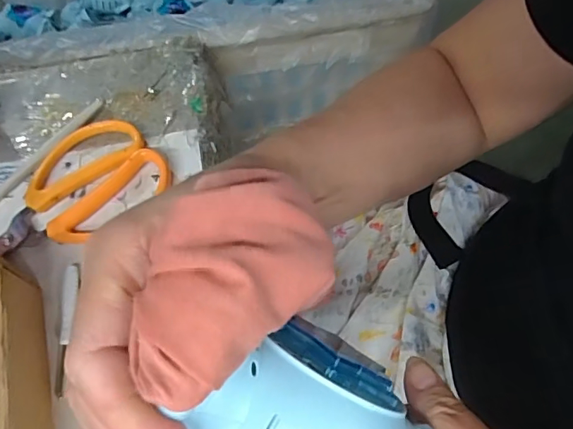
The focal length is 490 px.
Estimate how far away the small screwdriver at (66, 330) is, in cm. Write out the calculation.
Opposite edges: (73, 263), (57, 396)
Actual span across the line of sight ≈ 8.7 cm
Span in pixels = √((73 − 57)² + (396 − 263)²) = 134 px
Depth = focal length × actual span / span in pixels = 490 × 8.7 / 134 = 31.8 cm
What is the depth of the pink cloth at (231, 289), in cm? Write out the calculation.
Opposite edges: (128, 352), (307, 198)
Actual span across the line of sight ≈ 7.3 cm
Span in pixels = √((307 − 128)² + (352 − 198)²) = 236 px
Depth = focal length × actual span / span in pixels = 490 × 7.3 / 236 = 15.2 cm
